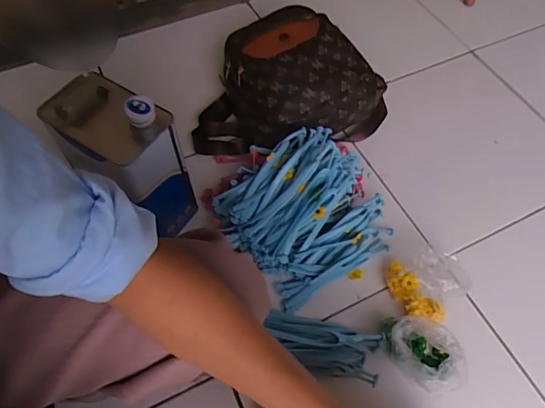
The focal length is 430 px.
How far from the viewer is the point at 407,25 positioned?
3.564ft

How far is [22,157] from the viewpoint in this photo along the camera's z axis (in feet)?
0.773

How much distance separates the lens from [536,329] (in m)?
0.747

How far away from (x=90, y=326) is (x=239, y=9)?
2.795 ft

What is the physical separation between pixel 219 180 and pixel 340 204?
0.225 m

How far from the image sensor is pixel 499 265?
2.506 ft

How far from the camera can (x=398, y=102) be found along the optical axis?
0.873 meters

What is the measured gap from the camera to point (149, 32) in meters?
1.001

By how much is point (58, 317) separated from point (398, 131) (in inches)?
27.32

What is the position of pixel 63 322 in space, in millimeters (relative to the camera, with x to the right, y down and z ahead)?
(-182, 103, 376)

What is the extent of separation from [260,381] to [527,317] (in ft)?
2.152

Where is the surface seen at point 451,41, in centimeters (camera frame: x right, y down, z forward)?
(43.4, -39.3, 103.8)

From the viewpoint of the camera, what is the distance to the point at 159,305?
0.300 metres

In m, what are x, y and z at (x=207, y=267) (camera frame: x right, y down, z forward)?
(-0.050, 0.050, 0.336)

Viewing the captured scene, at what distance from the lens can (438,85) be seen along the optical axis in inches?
35.46

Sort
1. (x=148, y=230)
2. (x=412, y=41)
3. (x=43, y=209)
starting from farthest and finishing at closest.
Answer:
(x=412, y=41)
(x=148, y=230)
(x=43, y=209)

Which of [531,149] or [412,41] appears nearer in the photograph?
[531,149]

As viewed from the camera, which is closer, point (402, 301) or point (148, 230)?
point (148, 230)

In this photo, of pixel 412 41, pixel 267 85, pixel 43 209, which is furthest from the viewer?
pixel 412 41

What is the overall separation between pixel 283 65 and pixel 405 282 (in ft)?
1.368

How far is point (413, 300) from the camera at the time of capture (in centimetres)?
67.0

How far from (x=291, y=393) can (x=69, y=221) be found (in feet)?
0.589

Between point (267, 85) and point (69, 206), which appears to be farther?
point (267, 85)
